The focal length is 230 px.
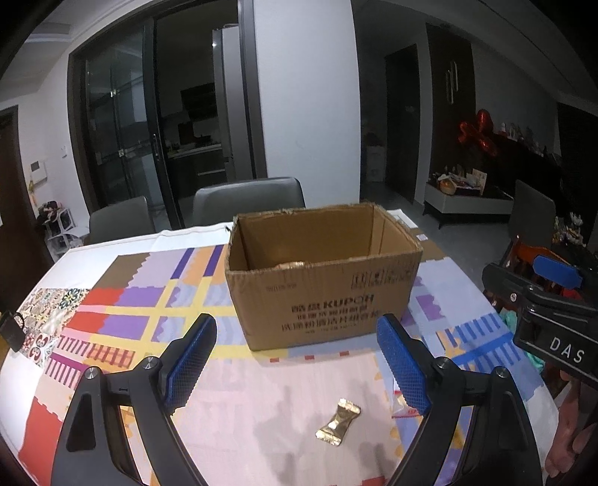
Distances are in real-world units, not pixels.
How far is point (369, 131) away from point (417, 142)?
3.472 ft

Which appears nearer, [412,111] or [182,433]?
[182,433]

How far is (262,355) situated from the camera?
0.307m

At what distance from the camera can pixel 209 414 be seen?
22.7cm

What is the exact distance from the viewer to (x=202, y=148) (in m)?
2.903

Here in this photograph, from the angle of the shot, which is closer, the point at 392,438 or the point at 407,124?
the point at 392,438

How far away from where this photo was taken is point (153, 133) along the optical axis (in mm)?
1172

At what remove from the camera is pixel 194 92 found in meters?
2.516

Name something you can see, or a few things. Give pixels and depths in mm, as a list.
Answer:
- table [123,262]: 549 mm
- cardboard box [323,284]: 248 mm
- foil-wrapped candy [338,423]: 208 mm

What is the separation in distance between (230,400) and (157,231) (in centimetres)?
175.7

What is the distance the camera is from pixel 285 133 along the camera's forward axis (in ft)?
3.973

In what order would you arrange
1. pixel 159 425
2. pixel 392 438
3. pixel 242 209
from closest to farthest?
pixel 159 425
pixel 392 438
pixel 242 209

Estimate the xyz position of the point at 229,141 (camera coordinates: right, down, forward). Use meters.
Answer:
(-0.467, -0.794, 1.427)

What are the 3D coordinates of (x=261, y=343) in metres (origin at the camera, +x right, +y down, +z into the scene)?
(-0.049, 0.122, 0.299)

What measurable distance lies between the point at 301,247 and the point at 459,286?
13.20 inches

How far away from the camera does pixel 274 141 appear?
48.60 inches

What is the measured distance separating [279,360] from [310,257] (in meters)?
0.183

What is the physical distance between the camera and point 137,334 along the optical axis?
333 mm
